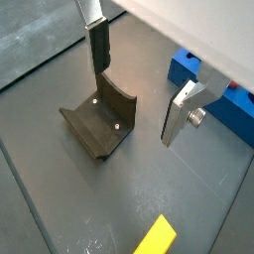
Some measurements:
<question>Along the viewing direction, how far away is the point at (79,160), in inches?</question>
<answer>12.2 inches</answer>
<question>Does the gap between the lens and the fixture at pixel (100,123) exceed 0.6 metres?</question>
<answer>No</answer>
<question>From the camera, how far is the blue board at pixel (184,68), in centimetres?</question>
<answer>36.4 centimetres</answer>
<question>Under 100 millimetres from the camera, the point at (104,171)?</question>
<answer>No</answer>
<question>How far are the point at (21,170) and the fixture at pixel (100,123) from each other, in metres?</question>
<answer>0.170 metres</answer>
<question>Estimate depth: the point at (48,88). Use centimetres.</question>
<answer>39.4 centimetres</answer>
